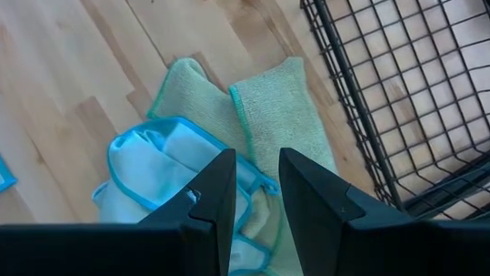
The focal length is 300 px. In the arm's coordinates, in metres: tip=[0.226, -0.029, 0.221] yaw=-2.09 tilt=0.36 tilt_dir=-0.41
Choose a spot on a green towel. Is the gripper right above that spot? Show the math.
Green towel: pixel (263, 119)
Spot straight below the gripper: (255, 133)
Gap right in the picture ≈ 0.007 m
Gap up in the picture ≈ 0.013 m
Picture right, in the arm's axes = (cos(yaw), sin(yaw)) = (cos(-2.09), sin(-2.09)) = (-0.496, -0.868)
Picture up, in the arm's axes = (-sin(yaw), cos(yaw)) = (0.868, -0.496)
Move = gap right × picture right + gap up × picture up = 0.007 × (-0.496, -0.868) + 0.013 × (0.868, -0.496) = (0.008, -0.013) m
Goal = tip + move = (0.226, -0.029) + (0.008, -0.013) = (0.234, -0.042) m
Distance to move = √(0.008² + (-0.013)²) = 0.015 m
Lined up (within 0.02 m)? 0.015 < 0.02, so yes
